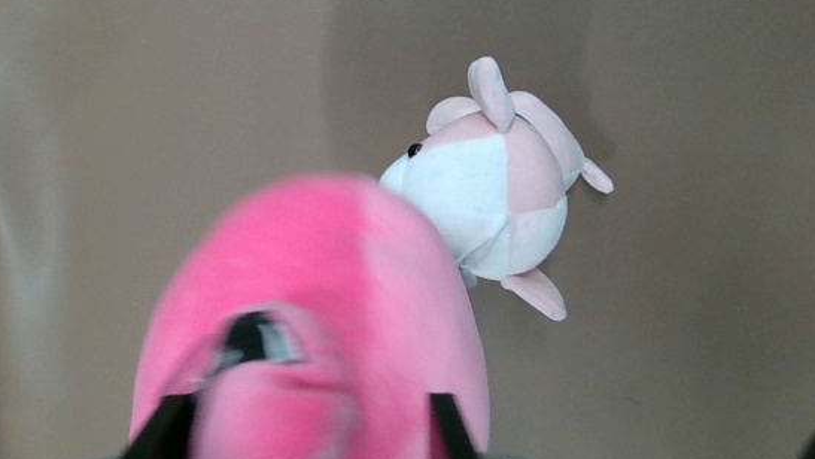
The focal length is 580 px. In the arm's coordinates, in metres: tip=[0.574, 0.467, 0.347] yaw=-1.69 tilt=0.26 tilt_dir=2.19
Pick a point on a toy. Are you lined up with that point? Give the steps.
Toy: at (374, 279)
Where the gripper would land: (309, 416)
Gap right in the image: about 0.014 m
Gap up in the image: about 0.026 m
Image right, in the arm's axes = (cos(yaw), sin(yaw)) = (cos(-1.69), sin(-1.69)) = (-0.119, -0.993)
Image up, in the arm's axes = (-sin(yaw), cos(yaw)) = (0.993, -0.119)
Move = gap right * image right + gap up * image up = 0.014 * (-0.119, -0.993) + 0.026 * (0.993, -0.119) = (0.024, -0.017) m
Target = tip + move = (0.574, 0.467) + (0.024, -0.017) = (0.598, 0.450) m
Length of the move = sqrt(0.024^2 + (-0.017)^2) = 0.029 m
Lined up (within 0.02 m)? 0.029 >= 0.02, so no
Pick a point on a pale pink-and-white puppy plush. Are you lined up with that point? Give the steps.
Pale pink-and-white puppy plush: at (493, 182)
Where the gripper would land: (309, 416)
Gap right in the image: about 0.062 m
Gap up in the image: about 0.023 m
Image right, in the arm's axes = (cos(yaw), sin(yaw)) = (cos(-1.69), sin(-1.69)) = (-0.119, -0.993)
Image up, in the arm's axes = (-sin(yaw), cos(yaw)) = (0.993, -0.119)
Move = gap right * image right + gap up * image up = 0.062 * (-0.119, -0.993) + 0.023 * (0.993, -0.119) = (0.015, -0.064) m
Target = tip + move = (0.574, 0.467) + (0.015, -0.064) = (0.589, 0.403) m
Length of the move = sqrt(0.015^2 + (-0.064)^2) = 0.066 m
Lined up (within 0.02 m)? 0.066 >= 0.02, so no
